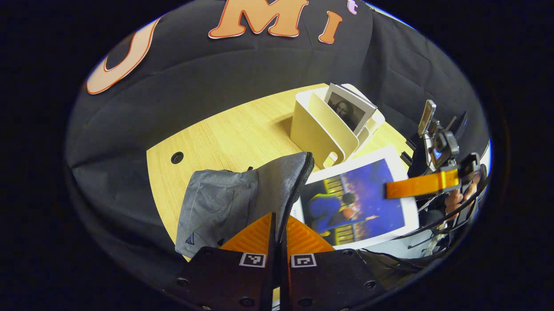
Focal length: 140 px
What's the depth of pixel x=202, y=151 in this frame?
18.4 in from the camera.
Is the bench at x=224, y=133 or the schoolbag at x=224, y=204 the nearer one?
The schoolbag, by the look of it.
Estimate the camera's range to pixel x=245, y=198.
That's 13.3 in.
